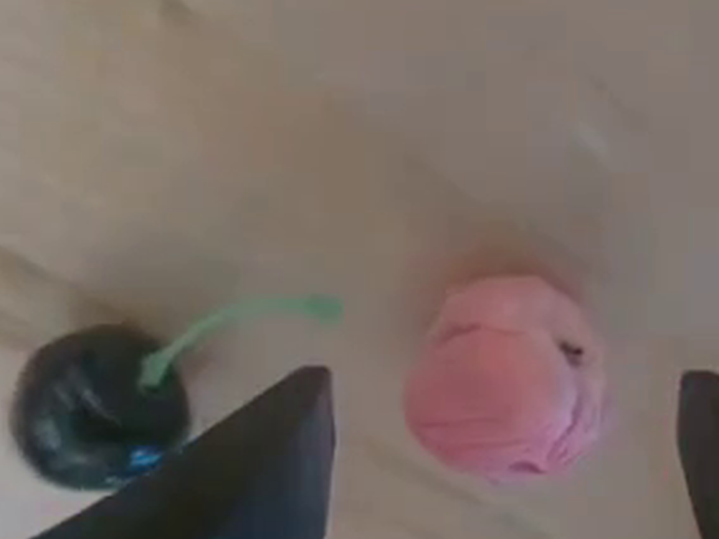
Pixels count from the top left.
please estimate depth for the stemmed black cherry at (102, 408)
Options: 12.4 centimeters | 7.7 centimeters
12.4 centimeters
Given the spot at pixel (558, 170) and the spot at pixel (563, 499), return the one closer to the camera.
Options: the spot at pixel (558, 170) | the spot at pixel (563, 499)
the spot at pixel (558, 170)
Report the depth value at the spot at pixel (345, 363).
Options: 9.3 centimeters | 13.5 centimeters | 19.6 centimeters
13.5 centimeters
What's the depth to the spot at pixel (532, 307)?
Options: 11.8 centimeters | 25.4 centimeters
11.8 centimeters
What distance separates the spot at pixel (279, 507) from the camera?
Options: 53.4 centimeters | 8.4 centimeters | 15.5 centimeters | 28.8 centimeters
8.4 centimeters
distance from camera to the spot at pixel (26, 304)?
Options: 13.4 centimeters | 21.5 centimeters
13.4 centimeters
